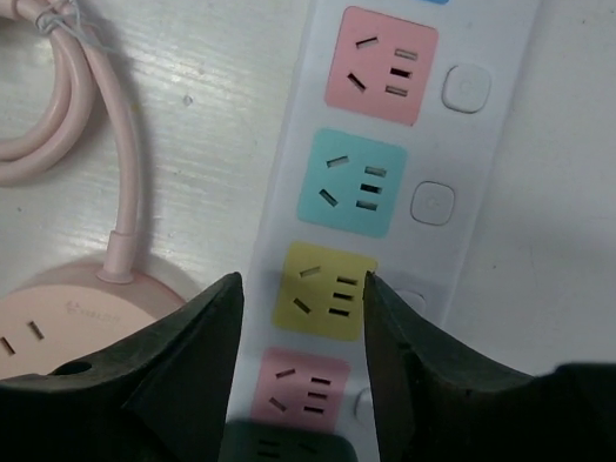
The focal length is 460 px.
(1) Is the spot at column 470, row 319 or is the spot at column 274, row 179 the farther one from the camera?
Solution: the spot at column 470, row 319
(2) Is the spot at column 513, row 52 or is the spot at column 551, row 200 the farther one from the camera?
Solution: the spot at column 551, row 200
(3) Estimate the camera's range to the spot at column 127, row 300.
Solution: roughly 17.2 cm
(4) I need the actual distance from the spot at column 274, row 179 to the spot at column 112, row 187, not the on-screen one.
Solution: roughly 7.4 cm
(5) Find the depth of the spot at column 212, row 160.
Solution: roughly 19.1 cm
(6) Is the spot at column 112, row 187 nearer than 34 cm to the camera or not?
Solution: yep
